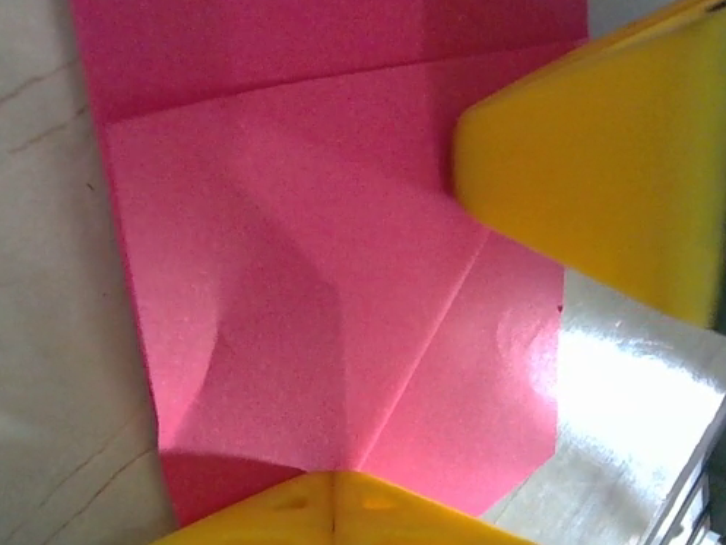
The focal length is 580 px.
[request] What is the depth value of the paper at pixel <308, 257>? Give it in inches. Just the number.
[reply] 3.1
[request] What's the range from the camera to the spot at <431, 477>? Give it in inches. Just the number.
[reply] 4.3
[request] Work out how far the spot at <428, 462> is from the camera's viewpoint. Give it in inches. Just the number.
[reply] 4.2
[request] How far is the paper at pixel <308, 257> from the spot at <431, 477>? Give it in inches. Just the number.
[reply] 2.2
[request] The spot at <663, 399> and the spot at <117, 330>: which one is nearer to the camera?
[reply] spot at <117, 330>
